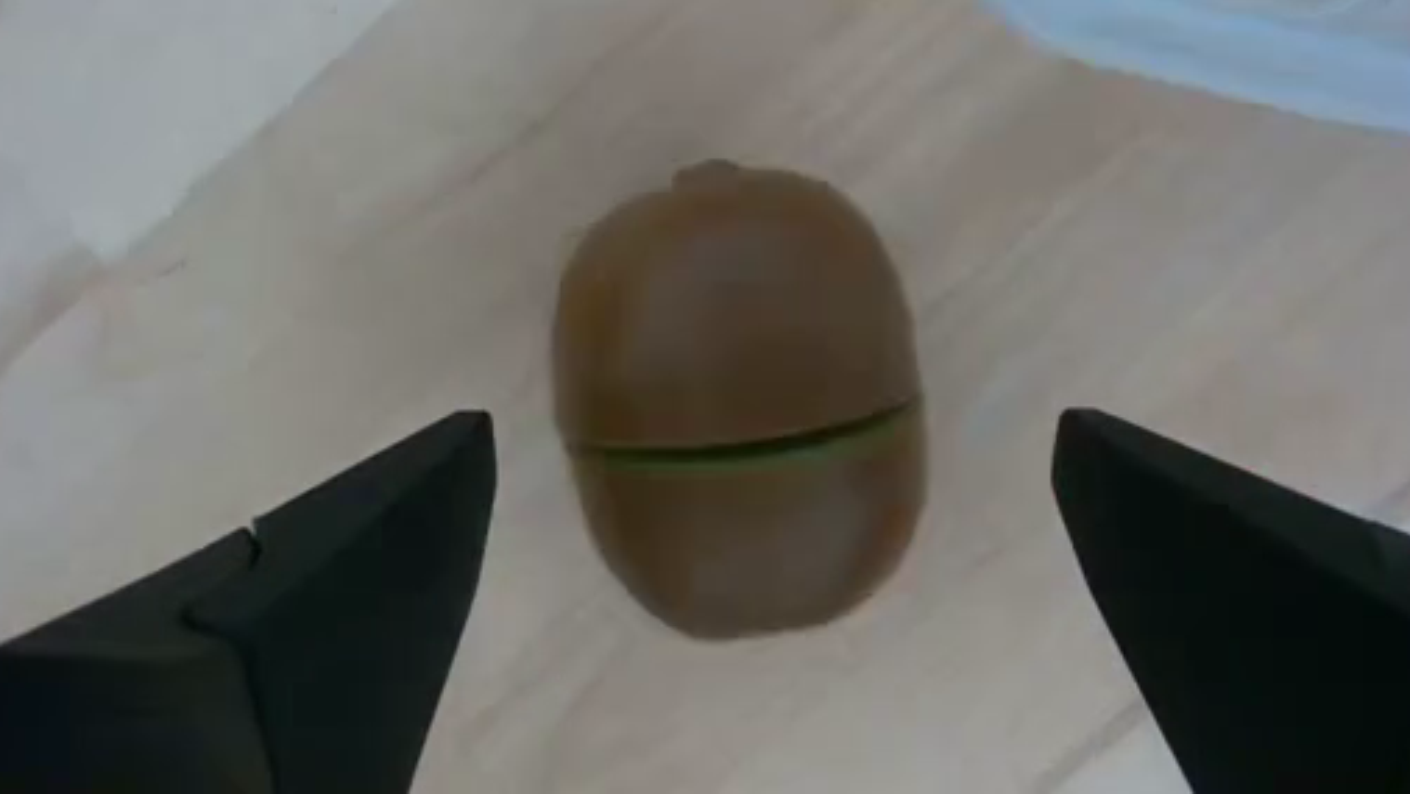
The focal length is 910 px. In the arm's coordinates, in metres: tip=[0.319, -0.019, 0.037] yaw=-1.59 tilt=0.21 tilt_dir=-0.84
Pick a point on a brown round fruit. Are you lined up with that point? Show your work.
Brown round fruit: pixel (739, 438)
Where the gripper would land: (781, 454)
Error right in the image ≈ -0.005 m
Error up in the image ≈ 0.002 m
Image right, in the arm's axes = (cos(yaw), sin(yaw)) = (cos(-1.59), sin(-1.59)) = (-0.019, -1.000)
Image up, in the arm's axes = (-sin(yaw), cos(yaw)) = (1.000, -0.019)
Move = error right × image right + error up × image up = -0.005 × (-0.019, -1.000) + 0.002 × (1.000, -0.019) = (0.002, 0.005) m
New position = tip + move = (0.319, -0.019) + (0.002, 0.005) = (0.321, -0.014) m
Distance to move = √(0.002² + 0.005²) = 0.005 m
Lined up (within 0.02 m)? 0.005 < 0.02, so yes
